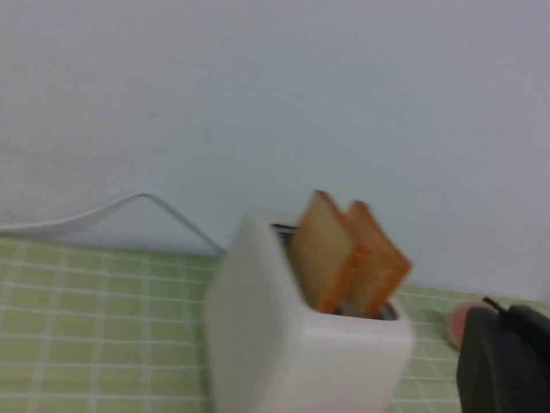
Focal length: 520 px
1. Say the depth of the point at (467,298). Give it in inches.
Around 37.3 in.
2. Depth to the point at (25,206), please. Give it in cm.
Approximately 67.1 cm.
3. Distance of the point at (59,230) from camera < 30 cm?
Nope.
